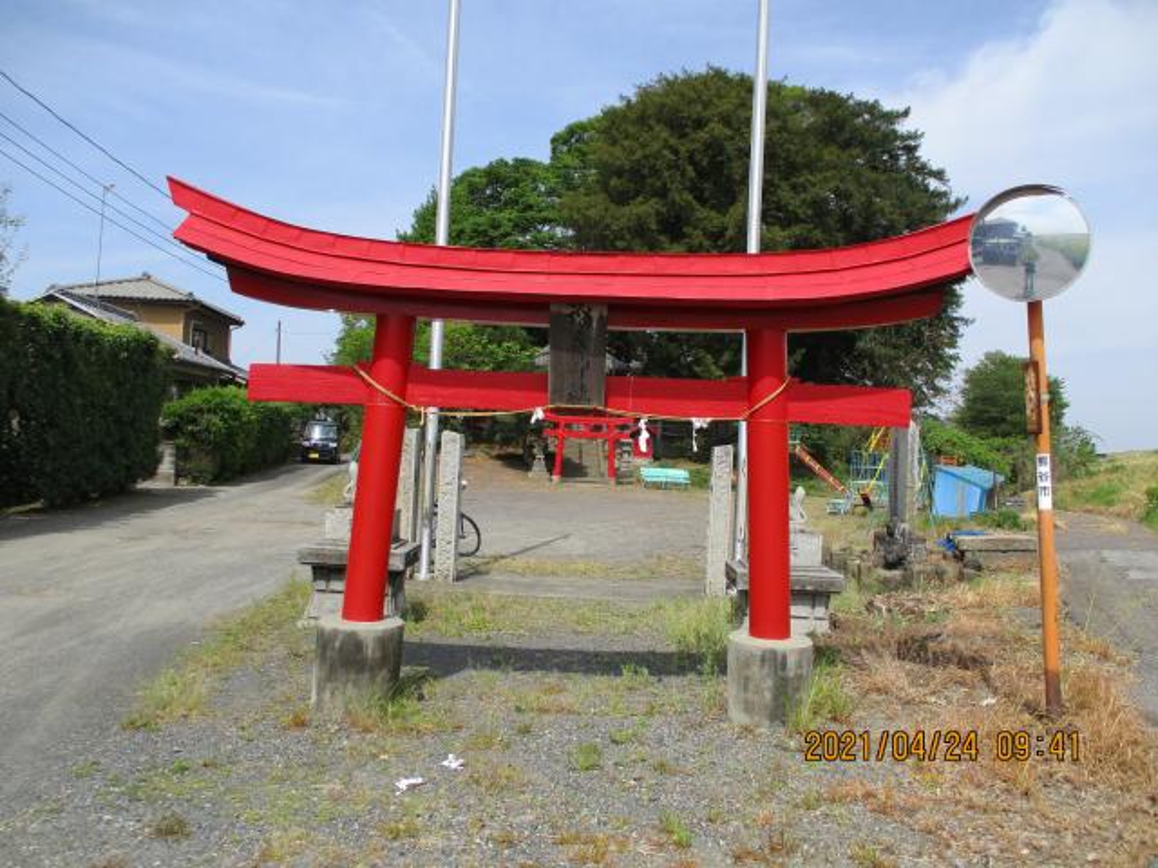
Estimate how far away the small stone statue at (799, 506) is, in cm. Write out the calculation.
Edges: (798, 485), (798, 528)
Actual size ~ 37.5 cm
Size in pixels = 528 - 485 = 43 px
Focal length ~ 890 px
Distance = focal length * actual size / size in pixels = 890 * 37.5 / 43 = 776.2 cm
